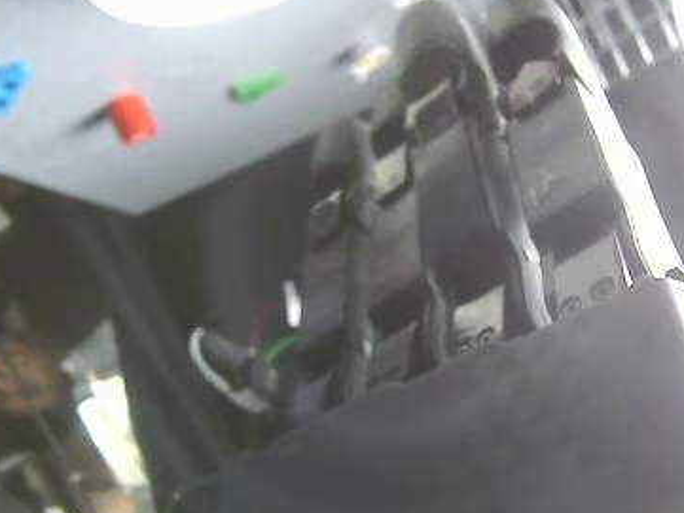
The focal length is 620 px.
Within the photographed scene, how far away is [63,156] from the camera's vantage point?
0.570m

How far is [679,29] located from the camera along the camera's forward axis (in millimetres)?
574

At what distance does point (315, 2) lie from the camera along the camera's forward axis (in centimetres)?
48.3

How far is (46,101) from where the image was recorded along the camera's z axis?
0.442 metres
